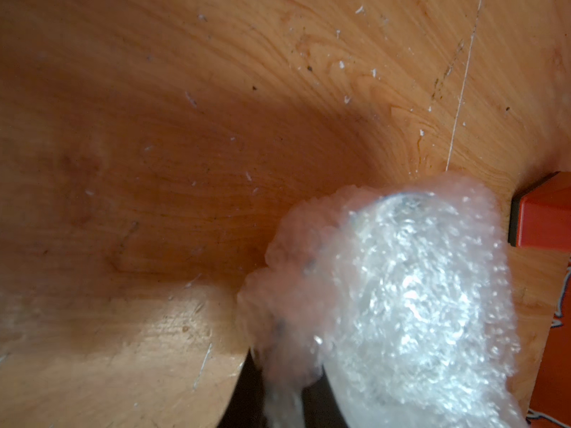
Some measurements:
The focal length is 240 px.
the spot at (60, 179) depth estimate = 8 cm
viewer distance to the spot at (28, 285) = 8 cm
the spot at (448, 166) distance to camera = 21 cm
range to the spot at (471, 112) = 22 cm
lens-to-spot at (154, 353) distance = 11 cm
lens-to-spot at (293, 167) distance = 13 cm
